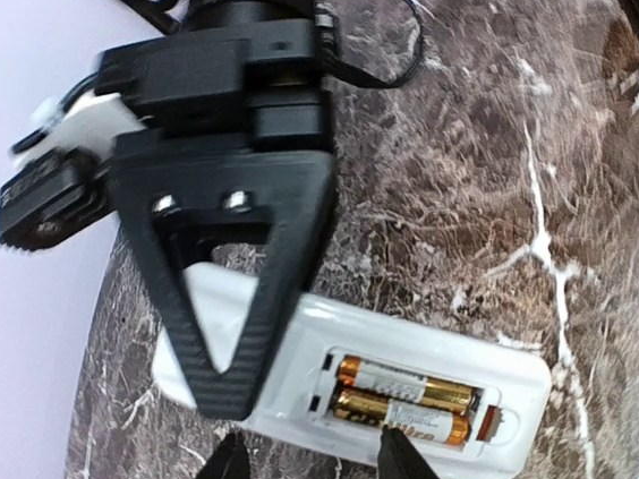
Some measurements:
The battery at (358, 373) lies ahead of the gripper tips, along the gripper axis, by 2.1 cm.
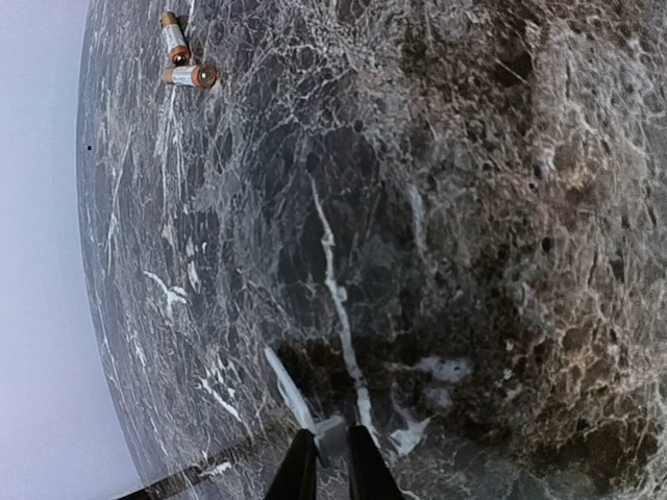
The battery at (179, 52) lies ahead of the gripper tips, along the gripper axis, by 11.5 cm.
